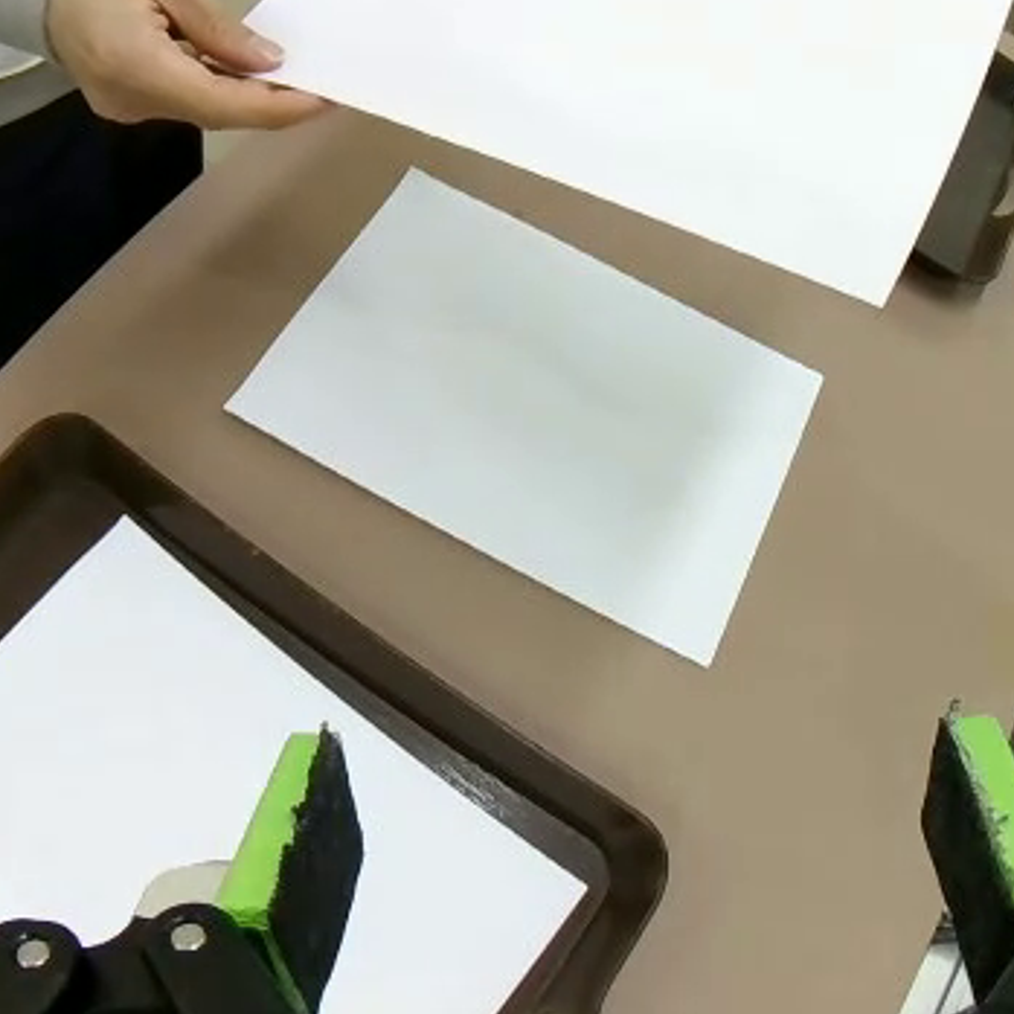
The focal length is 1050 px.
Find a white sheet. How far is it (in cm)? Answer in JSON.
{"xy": [103, 756], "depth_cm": 44.4}
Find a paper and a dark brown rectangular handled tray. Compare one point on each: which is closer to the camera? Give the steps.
Paper: pixel (509, 387), depth ≈ 59.9 cm
Dark brown rectangular handled tray: pixel (71, 480), depth ≈ 50.0 cm
Depths: 50.0 < 59.9
Answer: dark brown rectangular handled tray
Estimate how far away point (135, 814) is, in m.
0.437
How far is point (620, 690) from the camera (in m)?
0.535
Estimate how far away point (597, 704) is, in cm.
52.9
